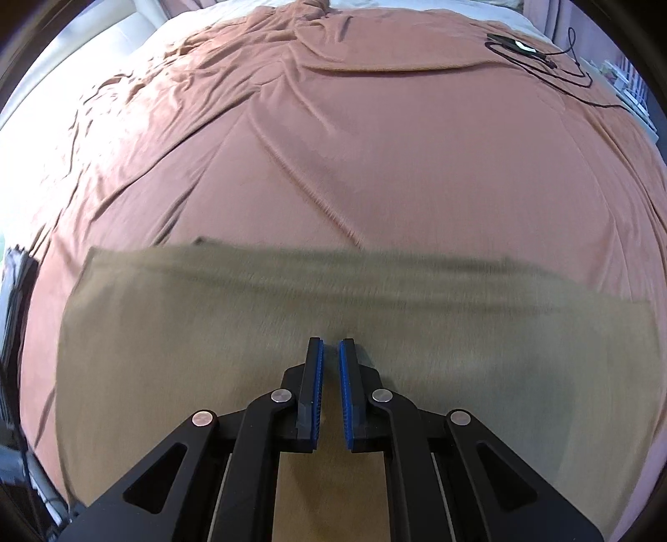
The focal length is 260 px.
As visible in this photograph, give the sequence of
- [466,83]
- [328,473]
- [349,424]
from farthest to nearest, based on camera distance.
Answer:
[466,83] > [328,473] > [349,424]

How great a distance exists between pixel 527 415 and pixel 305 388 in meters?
0.112

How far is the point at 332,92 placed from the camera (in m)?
0.216

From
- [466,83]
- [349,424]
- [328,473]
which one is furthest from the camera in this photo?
[466,83]

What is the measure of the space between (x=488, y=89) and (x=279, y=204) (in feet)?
0.845

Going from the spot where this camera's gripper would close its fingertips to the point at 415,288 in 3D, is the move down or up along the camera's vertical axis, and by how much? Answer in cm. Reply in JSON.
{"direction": "up", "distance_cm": 3.3}

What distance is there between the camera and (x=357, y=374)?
95 millimetres

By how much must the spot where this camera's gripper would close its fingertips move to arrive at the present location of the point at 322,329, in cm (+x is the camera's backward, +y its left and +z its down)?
(0.0, 0.7, -1.3)

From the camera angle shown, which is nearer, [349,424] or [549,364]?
[349,424]

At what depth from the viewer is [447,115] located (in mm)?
188

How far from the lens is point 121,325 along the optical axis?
15.0cm

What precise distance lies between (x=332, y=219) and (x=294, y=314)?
0.063 meters

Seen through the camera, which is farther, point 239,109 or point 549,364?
point 239,109

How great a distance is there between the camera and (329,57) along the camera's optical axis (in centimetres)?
23.2

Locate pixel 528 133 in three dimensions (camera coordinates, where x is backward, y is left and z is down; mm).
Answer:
(-170, -181, -138)

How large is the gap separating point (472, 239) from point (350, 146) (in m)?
0.114

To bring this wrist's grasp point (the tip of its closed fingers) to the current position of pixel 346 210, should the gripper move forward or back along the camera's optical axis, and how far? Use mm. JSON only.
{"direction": "forward", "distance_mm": 32}

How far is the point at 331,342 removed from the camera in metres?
0.126

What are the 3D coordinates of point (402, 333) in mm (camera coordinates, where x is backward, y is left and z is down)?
(-124, -32, 25)

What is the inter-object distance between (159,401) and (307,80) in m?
0.319

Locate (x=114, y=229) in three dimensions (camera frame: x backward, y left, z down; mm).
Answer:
(-202, 228, -54)

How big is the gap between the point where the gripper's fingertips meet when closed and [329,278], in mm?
40

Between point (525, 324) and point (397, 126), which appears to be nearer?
point (525, 324)

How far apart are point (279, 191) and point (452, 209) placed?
0.116 m

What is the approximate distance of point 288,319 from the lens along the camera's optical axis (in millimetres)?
135

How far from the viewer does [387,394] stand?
0.269ft

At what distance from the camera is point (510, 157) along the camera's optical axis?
0.539 ft
